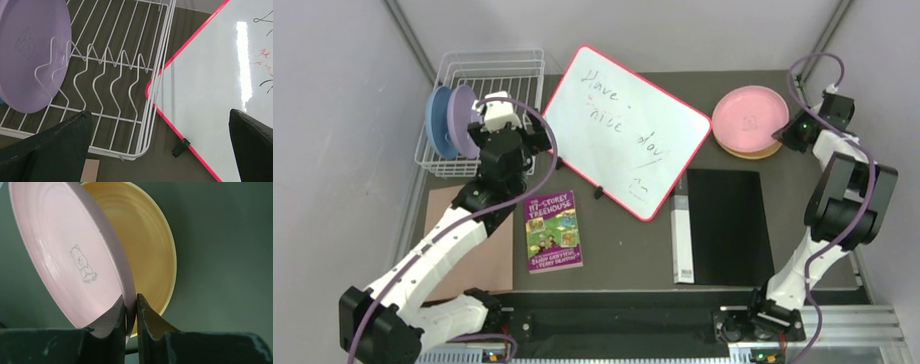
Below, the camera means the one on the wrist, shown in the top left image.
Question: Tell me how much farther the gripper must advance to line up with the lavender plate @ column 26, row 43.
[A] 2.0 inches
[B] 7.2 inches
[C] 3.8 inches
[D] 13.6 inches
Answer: [B] 7.2 inches

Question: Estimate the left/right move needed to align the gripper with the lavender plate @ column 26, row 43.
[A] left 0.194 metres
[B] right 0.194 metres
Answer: [A] left 0.194 metres

